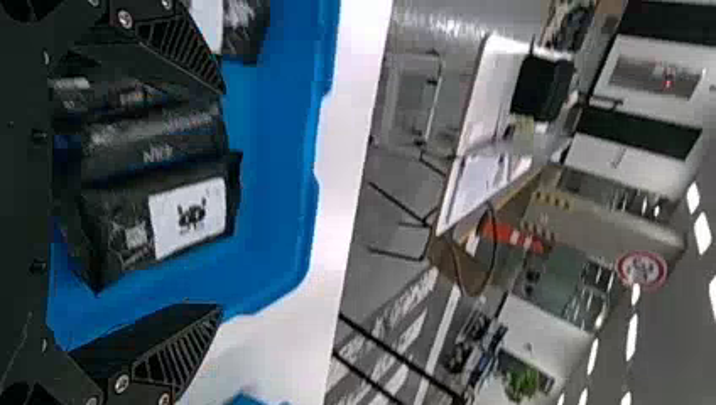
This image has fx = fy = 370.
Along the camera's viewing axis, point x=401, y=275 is 3.2 m out.
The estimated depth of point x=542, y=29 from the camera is 3.7 m.
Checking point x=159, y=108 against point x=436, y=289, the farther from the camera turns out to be point x=436, y=289.
